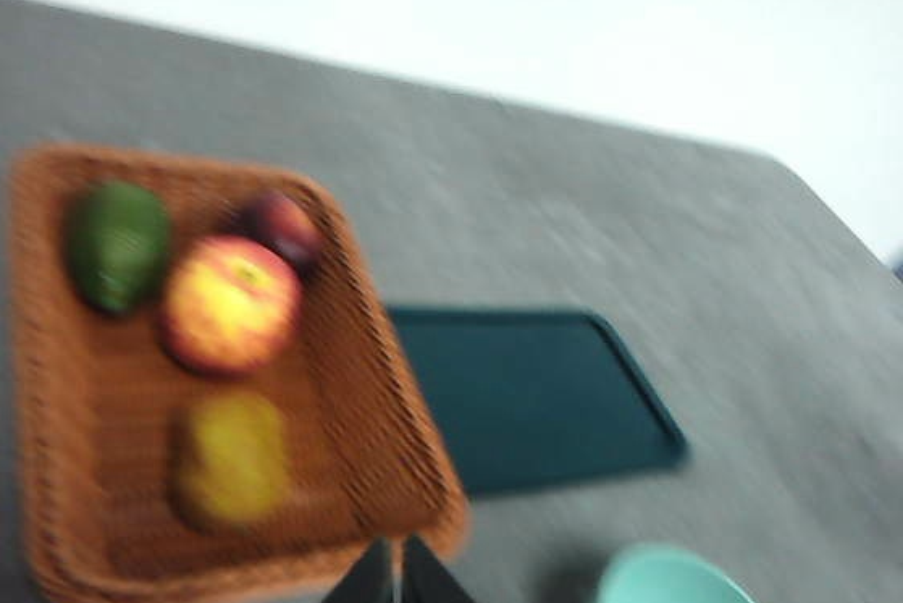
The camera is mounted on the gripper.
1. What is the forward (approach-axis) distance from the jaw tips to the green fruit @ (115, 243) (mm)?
around 288 millimetres
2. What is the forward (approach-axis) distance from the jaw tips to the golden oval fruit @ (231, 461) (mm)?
around 199 millimetres
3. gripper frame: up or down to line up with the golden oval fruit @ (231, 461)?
down
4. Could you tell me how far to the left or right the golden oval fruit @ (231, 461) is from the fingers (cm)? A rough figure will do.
8 centimetres left
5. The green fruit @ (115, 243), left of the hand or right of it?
left
